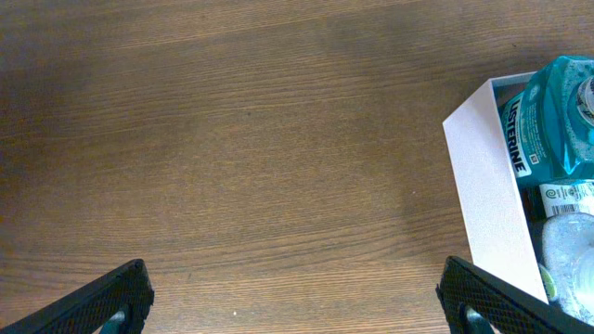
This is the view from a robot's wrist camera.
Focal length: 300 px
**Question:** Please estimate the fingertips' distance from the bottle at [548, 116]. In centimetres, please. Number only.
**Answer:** 19

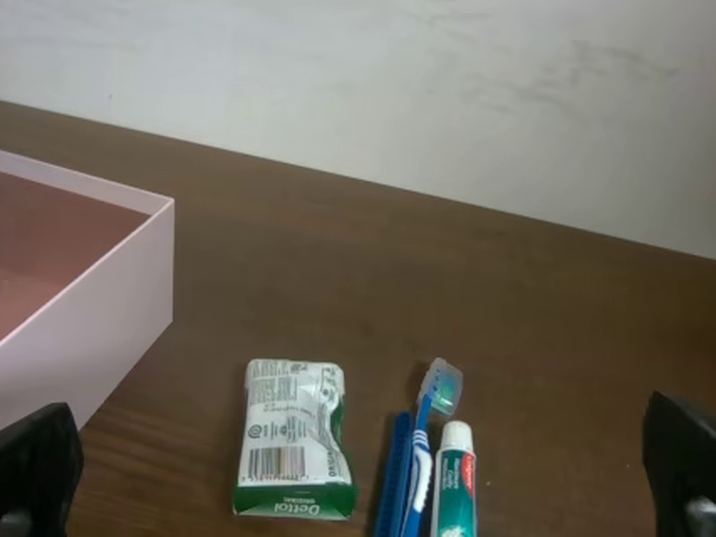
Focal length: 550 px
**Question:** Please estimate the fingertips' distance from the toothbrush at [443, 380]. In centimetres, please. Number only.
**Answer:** 26

